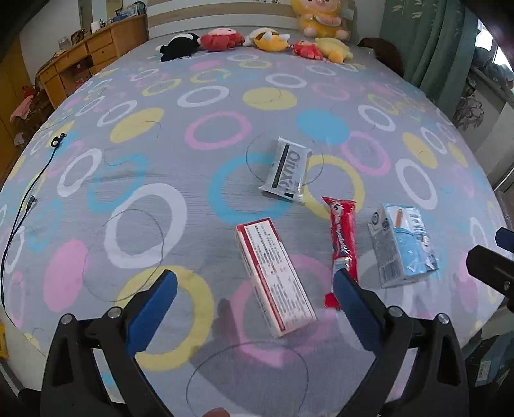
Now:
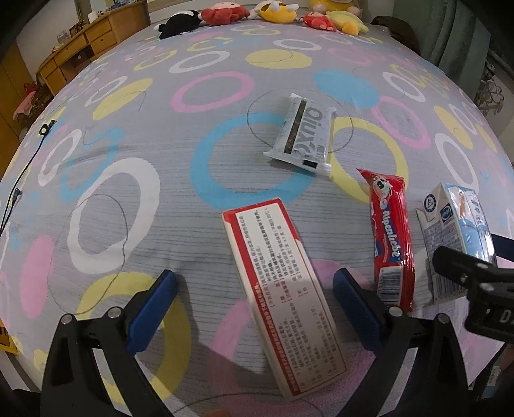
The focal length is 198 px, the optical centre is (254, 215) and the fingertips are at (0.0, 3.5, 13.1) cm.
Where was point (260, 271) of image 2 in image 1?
[259, 258]
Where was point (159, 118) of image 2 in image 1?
[177, 152]
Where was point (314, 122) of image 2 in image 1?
[293, 163]
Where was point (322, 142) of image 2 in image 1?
[298, 179]
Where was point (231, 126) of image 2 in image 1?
[235, 164]
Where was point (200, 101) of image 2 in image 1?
[209, 139]
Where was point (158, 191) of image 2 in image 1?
[185, 210]
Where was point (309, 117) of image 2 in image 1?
[290, 160]
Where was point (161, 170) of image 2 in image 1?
[185, 195]
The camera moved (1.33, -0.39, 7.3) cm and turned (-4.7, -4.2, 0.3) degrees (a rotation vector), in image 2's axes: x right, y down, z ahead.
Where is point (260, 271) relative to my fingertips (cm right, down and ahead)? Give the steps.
Match in image 1: (259, 258)
Lens distortion: small
With the camera's turn undone = (259, 258) rotated by (4.7, 4.2, -0.3) degrees = (274, 241)
Disparity in y = 241 - 271 = -30 px
Pixels from centre = 241 - 215 = 26 px
Depth = (focal length · move down - pixels from centre · move ahead) / disparity = (198 · (-0.39) - 26 · 7.3) / (-30) = (-77.22 - 189.8) / (-30) = -267.02 / (-30) = 8.9 cm
Right of the camera = (x - centre x) · depth / focal length = (260 - 254) · 8.9 / 198 = 0.3 cm
Down from the camera = (y - centre y) · depth / focal length = (271 - 215) · 8.9 / 198 = 2.5 cm
From the fingertips = (right, down, depth) - fingertips = (0.3, 2.5, 8.9) - (0.0, 3.5, 13.1) = (0.3, -1.0, -4.2) cm
Between the fingers? no
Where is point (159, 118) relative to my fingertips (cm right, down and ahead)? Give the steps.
Match in image 1: (177, 152)
Lens distortion: too large to triangulate
Estimated depth ≈ 17.9 cm
Right of the camera ≈ -10.3 cm
Down from the camera ≈ -10.6 cm
From the fingertips = (right, down, depth) - fingertips = (-10.3, -10.6, 17.9) - (0.0, 3.5, 13.1) = (-10.3, -14.1, 4.8) cm
Between the fingers? no
